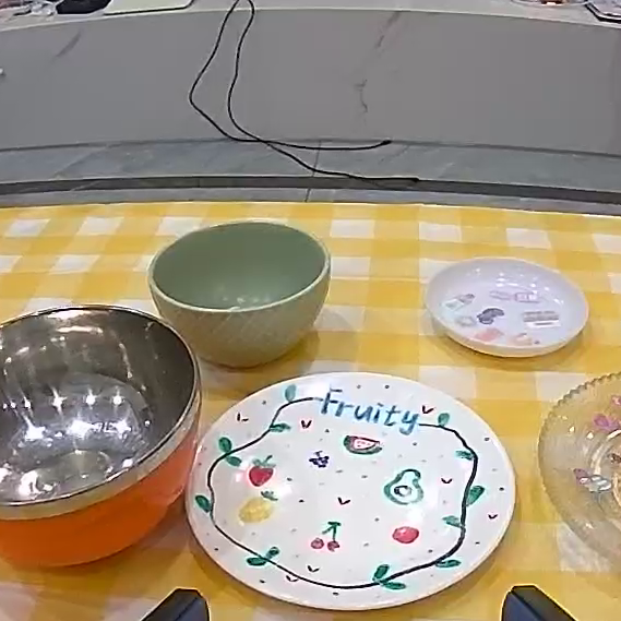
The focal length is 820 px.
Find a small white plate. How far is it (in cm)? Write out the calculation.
Position in the image: (491, 306)
Edge pixels: (427, 307), (587, 307)
Span in the image = 587 − 427 = 160 px
Real span ≈ 9.8 cm
Depth = focal length × real span / span in the image = 820 × 9.8 / 160 = 50.2 cm
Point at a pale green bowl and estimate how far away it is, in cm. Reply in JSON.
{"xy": [206, 285], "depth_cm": 45.8}
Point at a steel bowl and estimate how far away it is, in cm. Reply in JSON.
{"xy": [55, 433], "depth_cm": 35.2}
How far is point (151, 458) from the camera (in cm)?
29.5
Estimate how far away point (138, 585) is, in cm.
33.4
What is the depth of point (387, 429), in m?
0.400
